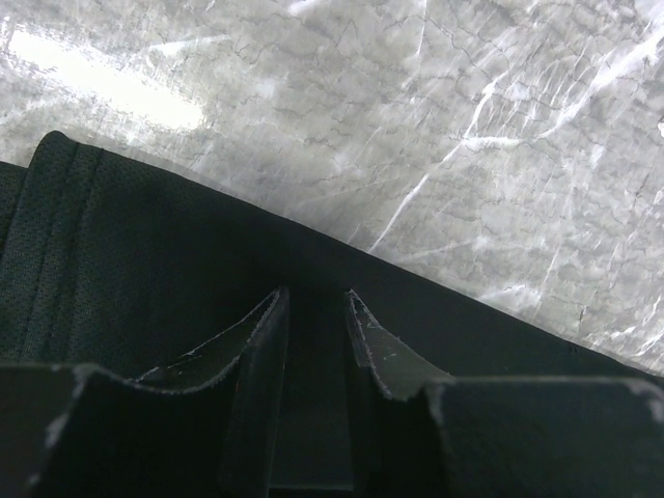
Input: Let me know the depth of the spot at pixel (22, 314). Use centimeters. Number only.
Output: 12.3
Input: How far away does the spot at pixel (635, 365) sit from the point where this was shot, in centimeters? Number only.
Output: 23.6
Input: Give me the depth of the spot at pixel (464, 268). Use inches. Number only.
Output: 7.1
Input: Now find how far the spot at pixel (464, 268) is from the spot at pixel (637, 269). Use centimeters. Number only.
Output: 11.5
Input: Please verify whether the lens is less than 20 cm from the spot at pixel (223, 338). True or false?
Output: true
